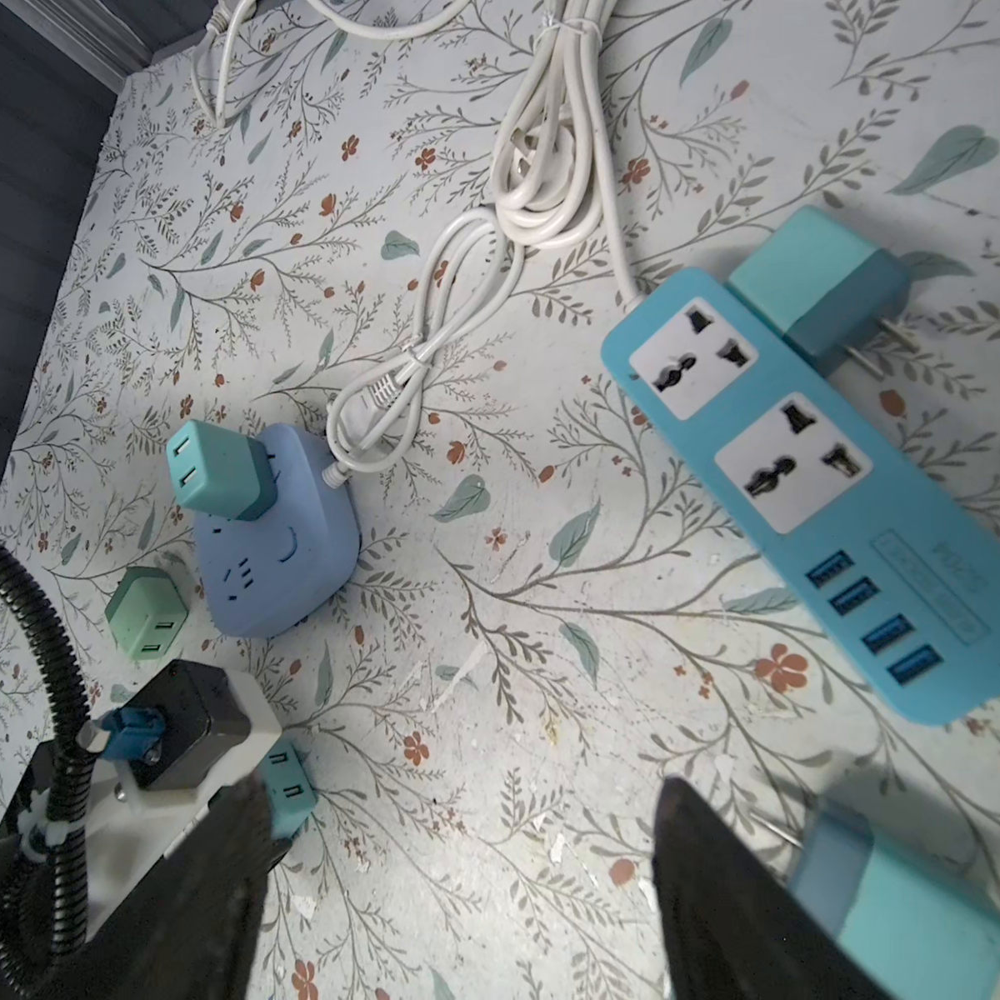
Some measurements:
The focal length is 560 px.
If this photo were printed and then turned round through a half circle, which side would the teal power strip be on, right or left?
left
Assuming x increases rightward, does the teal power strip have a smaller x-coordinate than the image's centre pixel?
no
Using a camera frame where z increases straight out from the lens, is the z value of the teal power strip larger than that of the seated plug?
no
